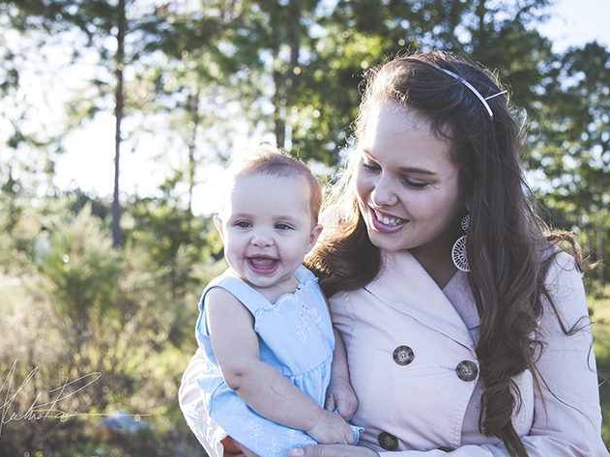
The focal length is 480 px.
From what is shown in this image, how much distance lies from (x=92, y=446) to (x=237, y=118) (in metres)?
8.82

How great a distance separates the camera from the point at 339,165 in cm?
583

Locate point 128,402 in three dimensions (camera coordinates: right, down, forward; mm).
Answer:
(-1972, 1939, 5287)

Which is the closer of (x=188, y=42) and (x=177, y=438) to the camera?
(x=177, y=438)

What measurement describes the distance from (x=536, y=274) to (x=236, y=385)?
3.38 ft

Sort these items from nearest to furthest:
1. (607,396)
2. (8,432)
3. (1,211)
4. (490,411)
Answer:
(490,411) < (8,432) < (607,396) < (1,211)

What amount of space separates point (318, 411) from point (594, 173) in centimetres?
604

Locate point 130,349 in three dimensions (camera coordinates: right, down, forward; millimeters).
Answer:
(-2000, 1388, 5450)

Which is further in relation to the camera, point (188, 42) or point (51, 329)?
point (188, 42)

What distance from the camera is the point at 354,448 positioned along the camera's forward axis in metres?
1.43

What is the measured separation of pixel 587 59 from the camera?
5980mm

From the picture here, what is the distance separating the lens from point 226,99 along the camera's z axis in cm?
1111

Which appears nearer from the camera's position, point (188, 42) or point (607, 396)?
point (607, 396)

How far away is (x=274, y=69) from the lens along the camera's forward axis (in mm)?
7013

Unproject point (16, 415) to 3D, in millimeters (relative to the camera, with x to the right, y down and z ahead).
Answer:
(-2437, 1586, 3998)

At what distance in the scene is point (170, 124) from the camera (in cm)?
1097

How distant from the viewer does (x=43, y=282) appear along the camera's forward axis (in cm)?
540

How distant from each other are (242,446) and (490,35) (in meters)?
5.48

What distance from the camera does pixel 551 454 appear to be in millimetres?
1398

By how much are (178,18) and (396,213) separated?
8920 millimetres

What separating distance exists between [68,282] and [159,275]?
8.05 feet

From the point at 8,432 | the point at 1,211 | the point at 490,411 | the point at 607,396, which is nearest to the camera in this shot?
the point at 490,411

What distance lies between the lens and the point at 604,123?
24.1ft
